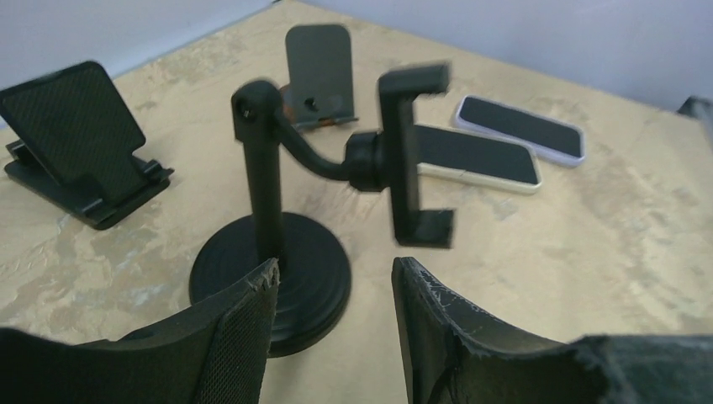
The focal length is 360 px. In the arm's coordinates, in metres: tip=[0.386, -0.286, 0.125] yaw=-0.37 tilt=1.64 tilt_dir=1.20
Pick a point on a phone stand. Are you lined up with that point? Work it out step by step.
Phone stand: at (66, 113)
Where the gripper would land if it went straight down: (334, 372)
Gap right in the image ≈ -0.191 m
Gap up in the image ≈ 0.128 m
Image right, in the arm's axes = (cos(yaw), sin(yaw)) = (cos(-0.37), sin(-0.37)) = (0.932, -0.362)
Image up, in the arm's axes = (-sin(yaw), cos(yaw)) = (0.362, 0.932)
Move = gap right * image right + gap up * image up = -0.191 * (0.932, -0.362) + 0.128 * (0.362, 0.932) = (-0.132, 0.188) m
Target = tip + move = (0.386, -0.286) + (-0.132, 0.188) = (0.254, -0.098) m
Length of the move = sqrt((-0.132)^2 + 0.188^2) = 0.230 m
Lined up (within 0.02 m)? 0.230 >= 0.02, so no
